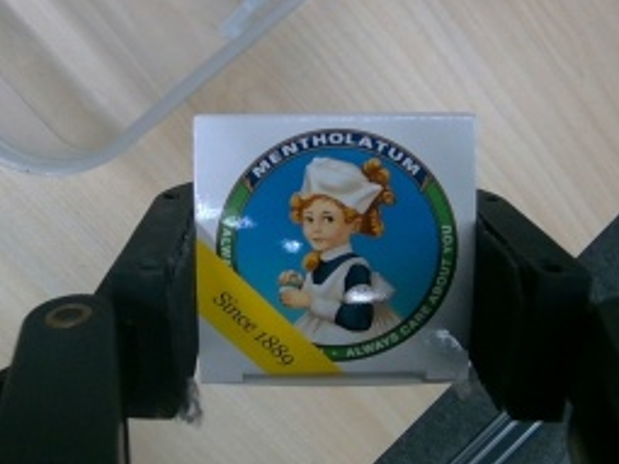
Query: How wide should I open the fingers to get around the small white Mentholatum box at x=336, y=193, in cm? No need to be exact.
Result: 4 cm
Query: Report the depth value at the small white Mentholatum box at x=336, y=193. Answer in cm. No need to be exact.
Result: 8 cm
